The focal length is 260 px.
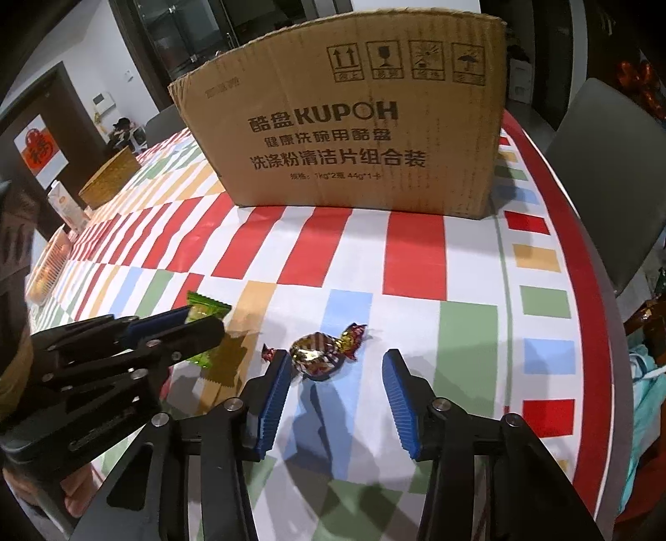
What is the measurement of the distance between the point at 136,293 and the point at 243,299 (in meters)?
0.156

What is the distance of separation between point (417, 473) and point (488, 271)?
0.427 ft

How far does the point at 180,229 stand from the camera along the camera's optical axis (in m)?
0.257

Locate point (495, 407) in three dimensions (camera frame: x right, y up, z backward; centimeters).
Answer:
(8.4, -6.4, -10.6)

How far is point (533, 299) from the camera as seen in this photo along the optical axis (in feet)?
0.427

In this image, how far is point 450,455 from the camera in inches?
2.13

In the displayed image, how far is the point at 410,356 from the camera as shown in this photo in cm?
13.4

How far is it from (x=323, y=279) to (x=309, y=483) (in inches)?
5.05

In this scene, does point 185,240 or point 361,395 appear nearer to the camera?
point 361,395

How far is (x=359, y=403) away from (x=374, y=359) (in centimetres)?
2.6

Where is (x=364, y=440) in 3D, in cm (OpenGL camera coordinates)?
(1.4, -7.9, -11.5)

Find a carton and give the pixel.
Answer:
(63, 204)

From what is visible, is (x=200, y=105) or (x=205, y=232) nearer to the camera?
(x=200, y=105)

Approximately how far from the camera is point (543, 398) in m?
0.099

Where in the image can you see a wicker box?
(110,177)

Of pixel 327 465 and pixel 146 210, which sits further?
pixel 146 210

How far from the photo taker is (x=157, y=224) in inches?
11.29

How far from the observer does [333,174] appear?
17.7 centimetres

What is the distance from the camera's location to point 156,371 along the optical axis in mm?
85
